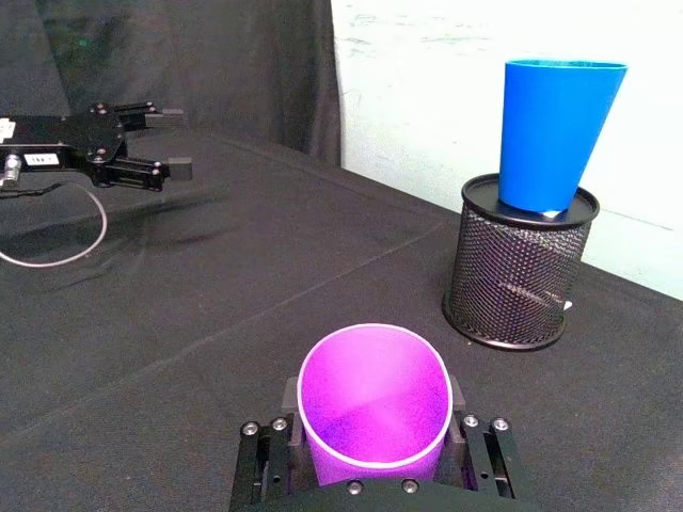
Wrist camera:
1. Give the depth of the surface at x=629, y=425 relative to the camera.
23.2 cm.
2. What is the depth value of the surface at x=172, y=230?
44.2 cm.
3. How big is the depth gap between the surface at x=319, y=224 and the surface at x=228, y=290?
10.7 cm.
4. Estimate depth: the surface at x=562, y=139.
22.5 cm.
5. What's the depth to the surface at x=541, y=184?
24.2 cm.
